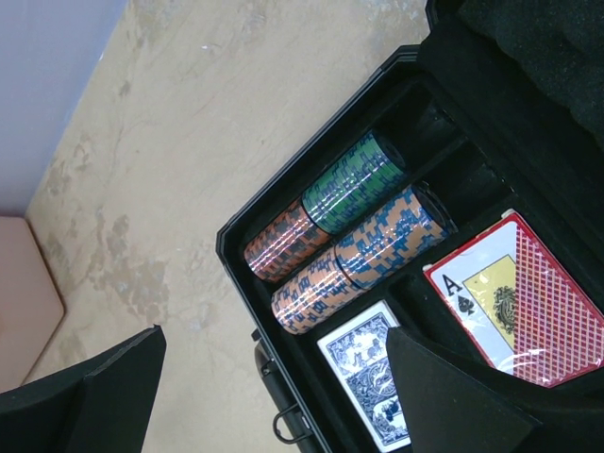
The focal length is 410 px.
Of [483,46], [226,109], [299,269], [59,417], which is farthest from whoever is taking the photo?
[226,109]

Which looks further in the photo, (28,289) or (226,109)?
(28,289)

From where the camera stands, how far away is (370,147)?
262 millimetres

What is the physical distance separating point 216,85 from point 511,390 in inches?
14.83

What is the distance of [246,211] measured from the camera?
0.316 meters

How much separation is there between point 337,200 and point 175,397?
322mm

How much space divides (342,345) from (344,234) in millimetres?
83

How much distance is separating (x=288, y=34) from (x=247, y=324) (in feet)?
0.861

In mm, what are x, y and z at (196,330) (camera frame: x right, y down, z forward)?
(-112, 111, 428)

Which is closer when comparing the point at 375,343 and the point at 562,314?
the point at 562,314

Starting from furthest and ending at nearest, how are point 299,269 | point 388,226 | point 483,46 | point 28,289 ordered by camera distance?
1. point 28,289
2. point 299,269
3. point 388,226
4. point 483,46

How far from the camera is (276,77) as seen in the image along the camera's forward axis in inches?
14.02

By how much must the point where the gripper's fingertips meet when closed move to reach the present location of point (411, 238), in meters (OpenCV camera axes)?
(0.076, -0.031, 0.108)

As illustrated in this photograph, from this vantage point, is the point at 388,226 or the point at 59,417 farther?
the point at 388,226

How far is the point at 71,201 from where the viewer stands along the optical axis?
55.5cm

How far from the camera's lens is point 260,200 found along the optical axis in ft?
1.013

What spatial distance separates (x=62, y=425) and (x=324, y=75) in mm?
309

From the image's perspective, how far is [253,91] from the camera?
1.217ft

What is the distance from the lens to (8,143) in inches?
20.71

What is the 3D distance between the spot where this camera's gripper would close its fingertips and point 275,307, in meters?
0.167

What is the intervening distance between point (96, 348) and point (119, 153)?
0.877 feet

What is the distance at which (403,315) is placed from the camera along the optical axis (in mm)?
281

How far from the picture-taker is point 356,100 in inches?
10.25

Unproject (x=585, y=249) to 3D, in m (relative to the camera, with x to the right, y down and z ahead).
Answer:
(0.139, 0.011, 0.206)

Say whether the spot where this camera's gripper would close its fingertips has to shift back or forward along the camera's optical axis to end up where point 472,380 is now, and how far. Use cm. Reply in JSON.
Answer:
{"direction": "back", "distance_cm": 5.9}

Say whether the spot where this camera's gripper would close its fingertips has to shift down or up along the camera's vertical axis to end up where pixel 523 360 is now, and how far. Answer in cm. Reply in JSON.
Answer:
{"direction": "down", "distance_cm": 3.9}

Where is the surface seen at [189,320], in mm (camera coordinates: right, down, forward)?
(-122, 101, 433)
